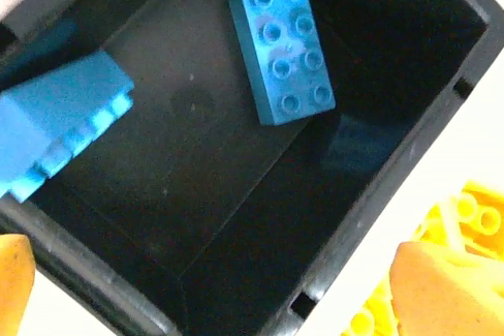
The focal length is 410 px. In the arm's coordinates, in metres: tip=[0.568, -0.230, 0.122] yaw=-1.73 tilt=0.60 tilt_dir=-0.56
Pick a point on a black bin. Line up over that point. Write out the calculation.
Black bin: at (201, 225)
Where the gripper would land: (157, 202)
Gap right in the picture ≈ 0.021 m
Gap up in the picture ≈ -0.011 m
Picture right, in the arm's axes = (cos(yaw), sin(yaw)) = (cos(-1.73), sin(-1.73)) = (-0.159, -0.987)
Picture up, in the arm's axes = (-sin(yaw), cos(yaw)) = (0.987, -0.159)
Move = gap right · picture right + gap up · picture up = 0.021 · (-0.159, -0.987) + (-0.011) · (0.987, -0.159) = (-0.014, -0.019) m
Goal = tip + move = (0.568, -0.230) + (-0.014, -0.019) = (0.554, -0.249) m
Distance to move = √((-0.014)² + (-0.019)²) = 0.024 m
Already lined up (within 0.02 m)? 0.024 ≥ 0.02, so no
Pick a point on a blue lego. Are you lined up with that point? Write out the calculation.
Blue lego: at (273, 16)
Where the gripper would land: (157, 202)
Gap right in the picture ≈ 0.047 m
Gap up in the picture ≈ 0.086 m
Picture right, in the arm's axes = (cos(yaw), sin(yaw)) = (cos(-1.73), sin(-1.73)) = (-0.159, -0.987)
Picture up, in the arm's axes = (-sin(yaw), cos(yaw)) = (0.987, -0.159)
Move = gap right · picture right + gap up · picture up = 0.047 · (-0.159, -0.987) + 0.086 · (0.987, -0.159) = (0.077, -0.060) m
Goal = tip + move = (0.568, -0.230) + (0.077, -0.060) = (0.645, -0.290) m
Distance to move = √(0.077² + (-0.060)²) = 0.098 m
Lined up (within 0.02 m)? 0.098 ≥ 0.02, so no
